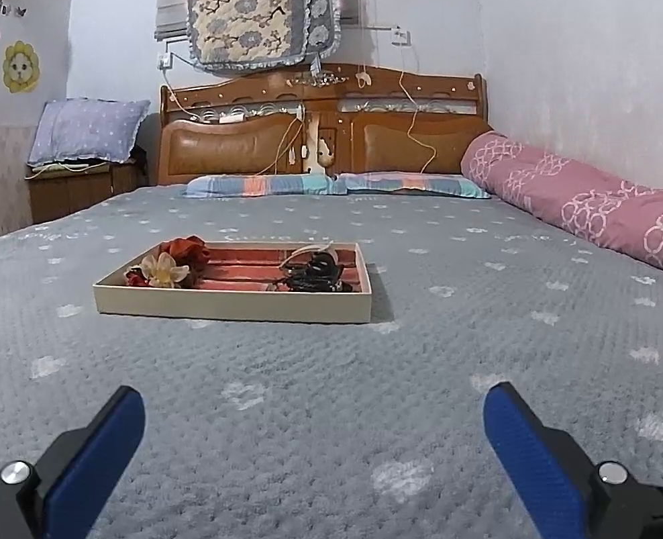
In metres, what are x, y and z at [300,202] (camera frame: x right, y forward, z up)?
(-0.106, 1.439, 0.235)

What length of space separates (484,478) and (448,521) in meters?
0.042

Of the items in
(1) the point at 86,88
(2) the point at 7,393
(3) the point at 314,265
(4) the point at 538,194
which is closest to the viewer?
(2) the point at 7,393

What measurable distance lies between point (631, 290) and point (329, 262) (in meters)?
0.457

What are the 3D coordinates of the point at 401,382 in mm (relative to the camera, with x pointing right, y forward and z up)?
(58, 327, -92)

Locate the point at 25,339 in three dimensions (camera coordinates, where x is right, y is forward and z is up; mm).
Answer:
(-336, 361, -79)

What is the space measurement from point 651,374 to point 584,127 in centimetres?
122.4

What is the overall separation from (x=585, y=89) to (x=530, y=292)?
109.4 cm

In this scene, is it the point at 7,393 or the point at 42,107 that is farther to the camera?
the point at 42,107

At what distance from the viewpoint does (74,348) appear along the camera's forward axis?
0.357 m

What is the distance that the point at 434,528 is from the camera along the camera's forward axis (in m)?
0.175

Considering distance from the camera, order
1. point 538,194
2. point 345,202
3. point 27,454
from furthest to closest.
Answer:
point 345,202 → point 538,194 → point 27,454

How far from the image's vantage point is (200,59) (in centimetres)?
198.5

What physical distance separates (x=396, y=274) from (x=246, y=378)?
13.47 inches

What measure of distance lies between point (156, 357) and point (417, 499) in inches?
10.45

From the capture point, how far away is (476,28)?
1973 millimetres

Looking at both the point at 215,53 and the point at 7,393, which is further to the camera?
the point at 215,53

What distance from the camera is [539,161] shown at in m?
1.408

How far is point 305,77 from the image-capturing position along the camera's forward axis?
2045mm

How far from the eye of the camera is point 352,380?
0.334 m

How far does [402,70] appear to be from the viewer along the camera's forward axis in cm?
205.6

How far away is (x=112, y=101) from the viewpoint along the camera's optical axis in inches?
76.64

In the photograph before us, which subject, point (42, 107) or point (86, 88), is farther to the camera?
point (86, 88)
